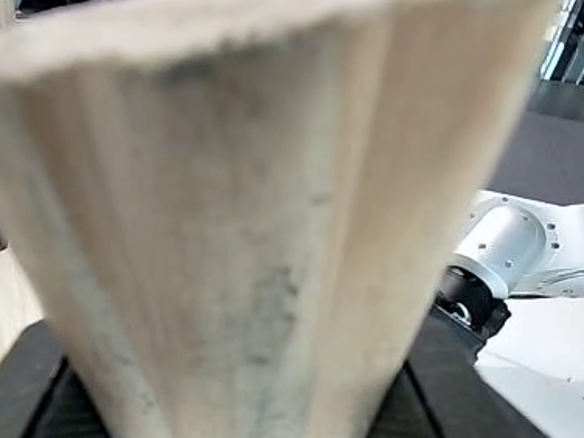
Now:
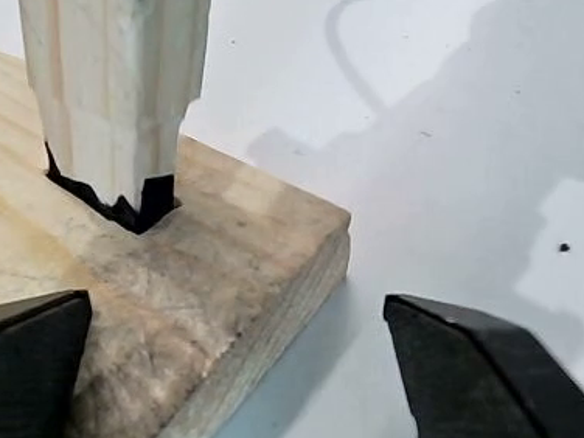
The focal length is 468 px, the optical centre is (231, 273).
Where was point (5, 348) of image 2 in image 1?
on the gripper
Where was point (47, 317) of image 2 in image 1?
on the gripper
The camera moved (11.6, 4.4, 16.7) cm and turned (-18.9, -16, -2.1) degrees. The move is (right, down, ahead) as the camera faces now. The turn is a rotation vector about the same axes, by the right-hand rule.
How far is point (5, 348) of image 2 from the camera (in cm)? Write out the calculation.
In image 1: it moves with the camera, so can't triangulate
Depth ~ 6.9 cm
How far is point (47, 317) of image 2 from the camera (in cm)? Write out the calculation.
In image 1: it moves with the camera, so can't triangulate
Depth ~ 7.9 cm
